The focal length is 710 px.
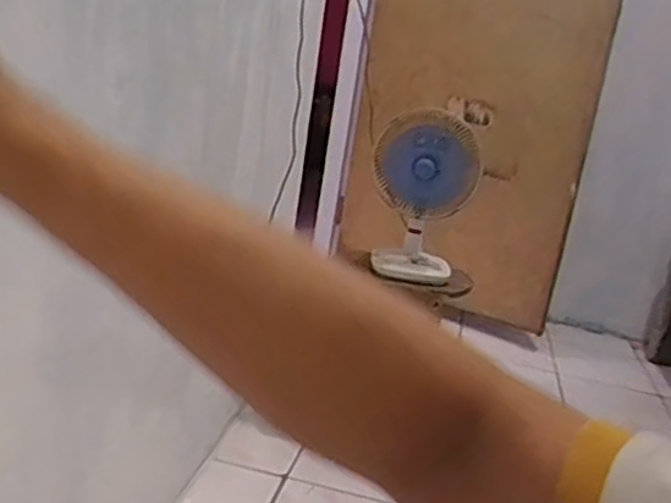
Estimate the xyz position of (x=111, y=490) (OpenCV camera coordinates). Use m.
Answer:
(-0.326, 0.349, 1.042)

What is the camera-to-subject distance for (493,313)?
7.650 feet

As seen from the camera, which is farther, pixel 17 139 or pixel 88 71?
pixel 88 71

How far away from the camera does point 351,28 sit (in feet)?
7.765

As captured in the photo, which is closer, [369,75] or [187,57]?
[187,57]

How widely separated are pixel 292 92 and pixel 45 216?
3.738ft

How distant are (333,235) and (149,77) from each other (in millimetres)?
1903

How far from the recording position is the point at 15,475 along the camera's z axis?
2.428 feet

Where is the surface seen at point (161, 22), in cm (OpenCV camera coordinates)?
(-21.1, -27.9, 86.8)

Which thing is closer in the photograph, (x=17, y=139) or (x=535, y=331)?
(x=17, y=139)

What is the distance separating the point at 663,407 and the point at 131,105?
75.22 inches

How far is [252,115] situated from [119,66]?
1.544 feet

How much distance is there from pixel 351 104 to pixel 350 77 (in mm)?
94

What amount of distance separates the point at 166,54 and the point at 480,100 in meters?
1.537

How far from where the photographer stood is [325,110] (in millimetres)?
2678

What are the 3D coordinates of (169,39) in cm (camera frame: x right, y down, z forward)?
(-20.8, -26.5, 89.4)

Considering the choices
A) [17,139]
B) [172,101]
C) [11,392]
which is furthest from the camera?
[172,101]

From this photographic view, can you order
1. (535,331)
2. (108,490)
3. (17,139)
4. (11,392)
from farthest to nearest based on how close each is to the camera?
(535,331)
(108,490)
(11,392)
(17,139)

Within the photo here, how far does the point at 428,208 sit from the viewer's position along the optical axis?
1.513 meters

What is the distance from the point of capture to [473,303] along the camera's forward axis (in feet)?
7.595

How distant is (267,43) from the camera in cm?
128.3

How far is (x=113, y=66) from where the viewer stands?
774mm

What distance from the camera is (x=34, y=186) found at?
11.16 inches
